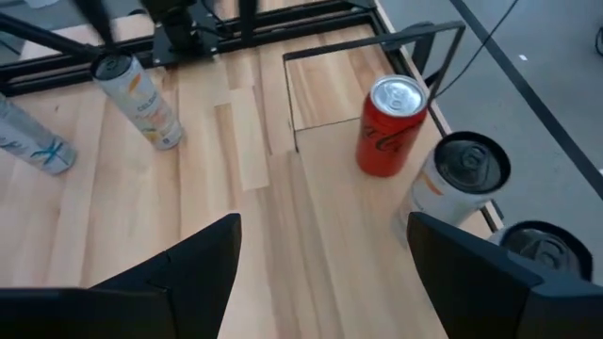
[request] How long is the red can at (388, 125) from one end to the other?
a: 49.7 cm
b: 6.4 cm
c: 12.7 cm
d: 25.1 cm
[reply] c
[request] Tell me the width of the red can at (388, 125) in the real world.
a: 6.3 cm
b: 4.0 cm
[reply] a
